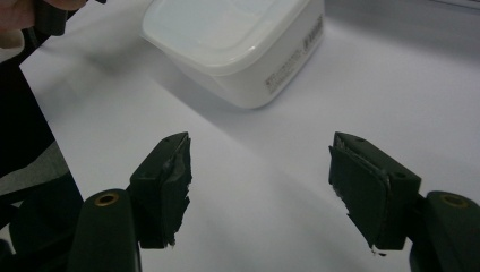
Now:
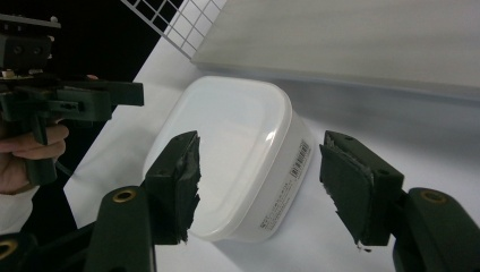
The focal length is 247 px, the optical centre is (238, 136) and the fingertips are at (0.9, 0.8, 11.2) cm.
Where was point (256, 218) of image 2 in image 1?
[266, 69]
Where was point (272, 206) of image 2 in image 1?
[279, 67]
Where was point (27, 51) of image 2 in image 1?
out of view
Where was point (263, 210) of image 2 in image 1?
[271, 66]
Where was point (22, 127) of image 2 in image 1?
out of view
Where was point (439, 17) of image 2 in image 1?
out of view
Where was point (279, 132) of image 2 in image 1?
out of view
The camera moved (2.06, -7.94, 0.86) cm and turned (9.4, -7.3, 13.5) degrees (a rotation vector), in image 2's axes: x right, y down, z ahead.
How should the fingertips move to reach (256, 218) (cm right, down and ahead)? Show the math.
Same point in image 1: (266, 69)
Lens distortion: small
Corrected for the turn = (266, 69) rotated by (-9.4, 7.3, -13.5) degrees = (285, 102)
Shift in y = 102 - 218 = -116 px
Pixels from centre = 102 - 136 = -34 px
Depth = (focal length × move down - pixels from centre × move ahead) / shift = (247 × (-7.94) - (-34) × 0.86) / (-116) = (-1961.18 - (-29.24)) / (-116) = -1931.94 / (-116) = 16.7 cm
Right of the camera = (x - centre x) × depth / focal length = (256 - 238) × 16.7 / 247 = 1.2 cm
Down from the camera = (y - centre y) × depth / focal length = (218 - 136) × 16.7 / 247 = 5.5 cm
Offset = (right, down, depth) - fingertips = (1.2, 5.5, 16.7) - (0.9, 0.8, 11.2) = (0.3, 4.7, 5.5) cm
Between the fingers? no
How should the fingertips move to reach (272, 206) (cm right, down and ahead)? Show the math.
Same point in image 1: (279, 67)
Lens distortion: small
Corrected for the turn = (279, 67) rotated by (-9.4, 7.3, -13.5) degrees = (297, 96)
Shift in y = 96 - 206 = -110 px
Pixels from centre = 96 - 136 = -40 px
Depth = (focal length × move down - pixels from centre × move ahead) / shift = (247 × (-7.94) - (-40) × 0.86) / (-110) = (-1961.18 - (-34.4)) / (-110) = -1926.78 / (-110) = 17.5 cm
Right of the camera = (x - centre x) × depth / focal length = (272 - 238) × 17.5 / 247 = 2.4 cm
Down from the camera = (y - centre y) × depth / focal length = (206 - 136) × 17.5 / 247 = 5.0 cm
Offset = (right, down, depth) - fingertips = (2.4, 5.0, 17.5) - (0.9, 0.8, 11.2) = (1.5, 4.2, 6.3) cm
Between the fingers? no
